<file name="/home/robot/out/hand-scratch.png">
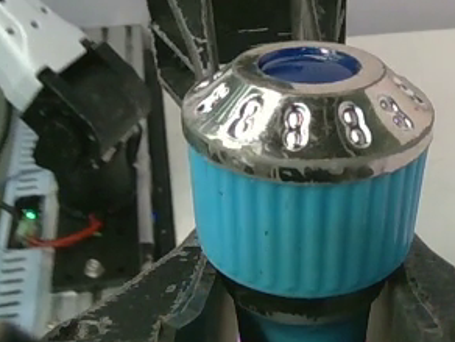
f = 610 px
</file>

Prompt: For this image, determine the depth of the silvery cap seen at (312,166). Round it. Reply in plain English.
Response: Along the camera's viewing axis, the silvery cap seen at (312,166) is 7 centimeters out.

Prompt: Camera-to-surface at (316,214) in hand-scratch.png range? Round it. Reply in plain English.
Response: The distance between the lens and the surface at (316,214) in hand-scratch.png is 8 centimeters.

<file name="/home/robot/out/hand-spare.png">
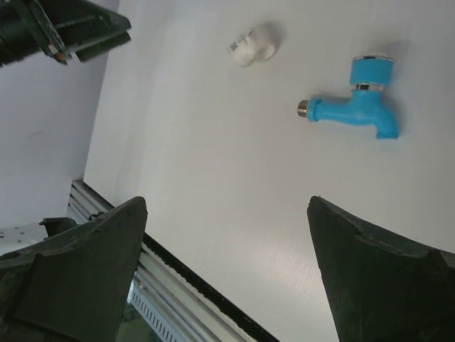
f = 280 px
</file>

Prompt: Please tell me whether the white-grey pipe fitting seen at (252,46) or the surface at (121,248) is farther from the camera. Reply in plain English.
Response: In this photo, of the white-grey pipe fitting seen at (252,46) and the surface at (121,248), the more distant one is the white-grey pipe fitting seen at (252,46).

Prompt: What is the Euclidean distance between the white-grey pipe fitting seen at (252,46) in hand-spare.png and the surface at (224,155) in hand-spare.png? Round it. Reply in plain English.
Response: distance from the white-grey pipe fitting seen at (252,46) in hand-spare.png to the surface at (224,155) in hand-spare.png is roughly 16 centimeters

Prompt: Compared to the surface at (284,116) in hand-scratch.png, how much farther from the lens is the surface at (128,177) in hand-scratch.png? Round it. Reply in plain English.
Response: The depth of the surface at (128,177) in hand-scratch.png minus the depth of the surface at (284,116) in hand-scratch.png comes out to 48 centimeters.

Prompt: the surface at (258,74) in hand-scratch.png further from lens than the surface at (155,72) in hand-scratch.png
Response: no

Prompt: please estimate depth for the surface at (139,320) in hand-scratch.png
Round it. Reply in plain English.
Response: Judging by eye, the surface at (139,320) in hand-scratch.png is 8 centimeters from the camera.

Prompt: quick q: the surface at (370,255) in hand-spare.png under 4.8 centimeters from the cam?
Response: no

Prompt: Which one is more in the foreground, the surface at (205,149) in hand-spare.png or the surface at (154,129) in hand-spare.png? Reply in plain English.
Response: In the comparison between the surface at (205,149) in hand-spare.png and the surface at (154,129) in hand-spare.png, the closer to the camera is the surface at (205,149) in hand-spare.png.

